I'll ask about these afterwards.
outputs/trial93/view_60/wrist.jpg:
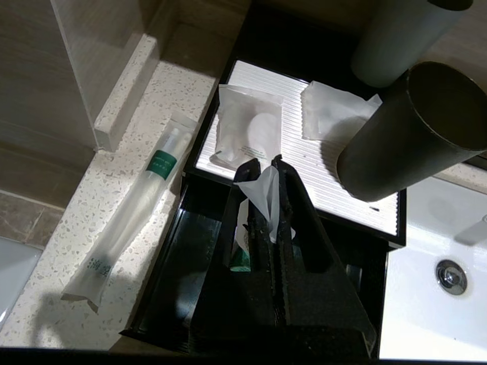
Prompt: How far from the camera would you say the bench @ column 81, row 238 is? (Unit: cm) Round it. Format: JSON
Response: {"result_cm": 31}

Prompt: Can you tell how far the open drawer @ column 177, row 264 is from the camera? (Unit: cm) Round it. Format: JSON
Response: {"result_cm": 31}

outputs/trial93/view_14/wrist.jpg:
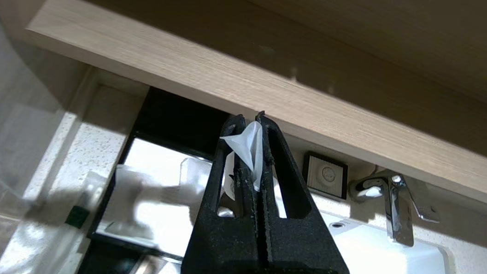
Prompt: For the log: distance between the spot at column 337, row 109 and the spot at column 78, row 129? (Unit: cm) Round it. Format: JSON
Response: {"result_cm": 41}

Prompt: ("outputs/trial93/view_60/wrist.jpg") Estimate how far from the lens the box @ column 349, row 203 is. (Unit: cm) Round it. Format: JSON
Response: {"result_cm": 31}

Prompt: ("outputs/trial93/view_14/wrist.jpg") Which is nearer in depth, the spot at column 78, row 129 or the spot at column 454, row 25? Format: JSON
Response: {"result": "spot at column 454, row 25"}

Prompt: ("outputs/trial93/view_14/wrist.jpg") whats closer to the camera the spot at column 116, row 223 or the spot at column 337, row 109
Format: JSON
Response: {"result": "spot at column 337, row 109"}

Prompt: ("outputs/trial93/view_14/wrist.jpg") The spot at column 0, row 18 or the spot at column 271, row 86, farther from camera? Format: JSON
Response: {"result": "spot at column 271, row 86"}

